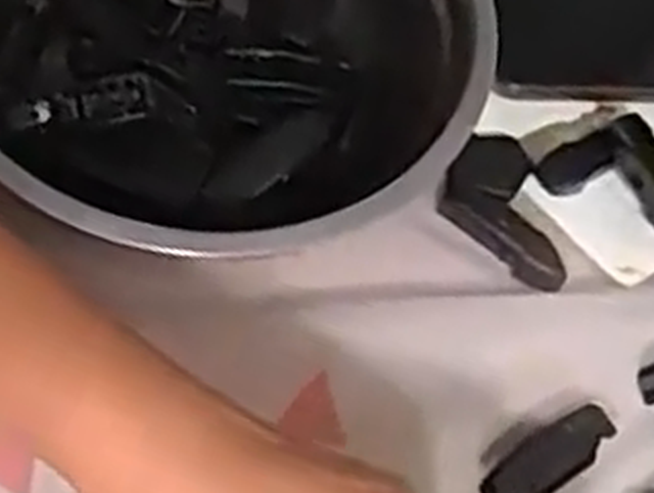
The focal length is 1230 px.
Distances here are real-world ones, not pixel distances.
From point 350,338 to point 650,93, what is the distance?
16.8cm

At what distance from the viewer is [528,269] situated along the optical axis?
18.09 inches

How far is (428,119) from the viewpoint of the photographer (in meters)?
0.464

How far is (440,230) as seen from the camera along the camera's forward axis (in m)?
0.474

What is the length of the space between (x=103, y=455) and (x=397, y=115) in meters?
0.203

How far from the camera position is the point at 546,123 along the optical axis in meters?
0.500

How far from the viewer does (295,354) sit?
17.01 inches

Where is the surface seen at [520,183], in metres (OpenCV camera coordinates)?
(0.074, -0.025, 0.478)

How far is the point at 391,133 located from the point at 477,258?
5.7 cm

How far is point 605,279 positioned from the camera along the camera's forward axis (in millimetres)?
474

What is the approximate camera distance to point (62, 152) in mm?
441

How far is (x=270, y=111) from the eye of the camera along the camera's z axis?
45.5cm

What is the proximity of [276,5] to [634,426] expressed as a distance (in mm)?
212

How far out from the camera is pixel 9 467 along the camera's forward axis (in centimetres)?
39.5

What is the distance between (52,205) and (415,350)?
0.140m

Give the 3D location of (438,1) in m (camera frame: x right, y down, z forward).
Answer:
(0.043, -0.095, 0.472)

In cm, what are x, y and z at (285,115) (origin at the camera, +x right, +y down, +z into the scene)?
(-1.6, -4.9, 45.6)
